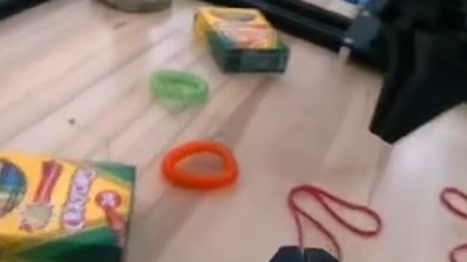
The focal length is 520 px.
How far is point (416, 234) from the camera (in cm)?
39.9
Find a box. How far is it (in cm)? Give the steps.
Position in the image: (237, 31)
Opposite edges: (200, 39), (282, 39)
Apparent size = 282 - 200 = 82 px
Real size ≈ 8.6 cm
Depth = focal length * real size / apparent size = 520 * 8.6 / 82 = 54.5 cm
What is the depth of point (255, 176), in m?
0.408
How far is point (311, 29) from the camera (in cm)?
62.5
